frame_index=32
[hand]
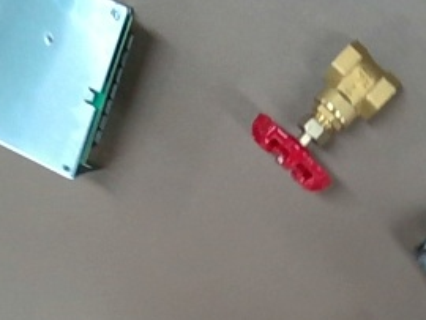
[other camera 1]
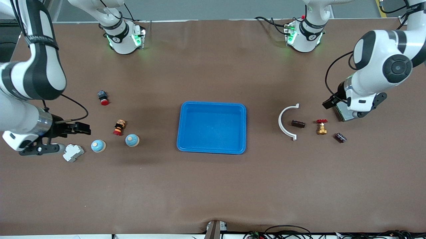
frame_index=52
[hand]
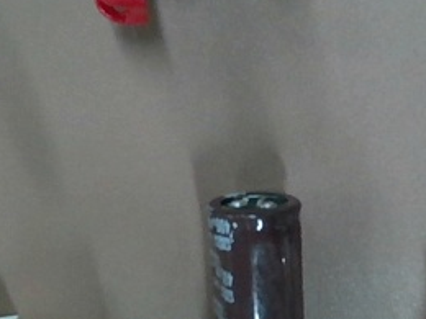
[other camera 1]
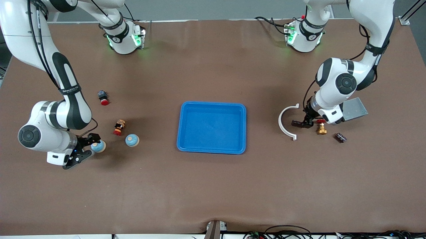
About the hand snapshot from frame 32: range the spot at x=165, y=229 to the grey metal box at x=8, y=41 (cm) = 13.7
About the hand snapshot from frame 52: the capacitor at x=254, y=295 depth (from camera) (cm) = 18.8
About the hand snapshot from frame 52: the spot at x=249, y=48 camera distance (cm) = 20.7
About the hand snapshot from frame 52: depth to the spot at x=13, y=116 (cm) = 21.9
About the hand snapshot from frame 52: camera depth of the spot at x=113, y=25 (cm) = 21.0
